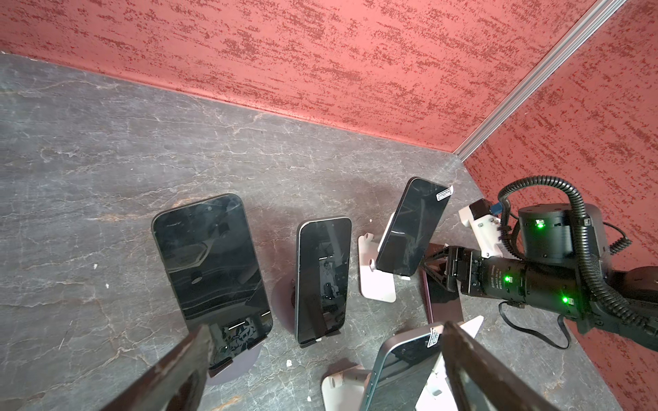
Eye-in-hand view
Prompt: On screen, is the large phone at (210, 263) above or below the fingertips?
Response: above

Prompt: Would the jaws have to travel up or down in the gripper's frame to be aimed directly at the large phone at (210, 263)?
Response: down

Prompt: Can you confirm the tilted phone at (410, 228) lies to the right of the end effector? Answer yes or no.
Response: yes

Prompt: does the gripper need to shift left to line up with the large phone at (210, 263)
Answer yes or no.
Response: yes

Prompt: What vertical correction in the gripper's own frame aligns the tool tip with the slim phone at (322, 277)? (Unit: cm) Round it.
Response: 11 centimeters down

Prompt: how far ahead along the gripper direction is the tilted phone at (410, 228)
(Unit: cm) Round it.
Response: approximately 23 centimeters

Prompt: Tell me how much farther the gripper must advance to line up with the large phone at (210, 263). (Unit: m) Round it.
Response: approximately 0.10 meters

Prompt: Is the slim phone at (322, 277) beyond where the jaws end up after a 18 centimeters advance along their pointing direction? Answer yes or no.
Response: no

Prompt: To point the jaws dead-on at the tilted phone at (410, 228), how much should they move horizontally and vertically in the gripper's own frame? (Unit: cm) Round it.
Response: 13 centimeters to the right, 10 centimeters down

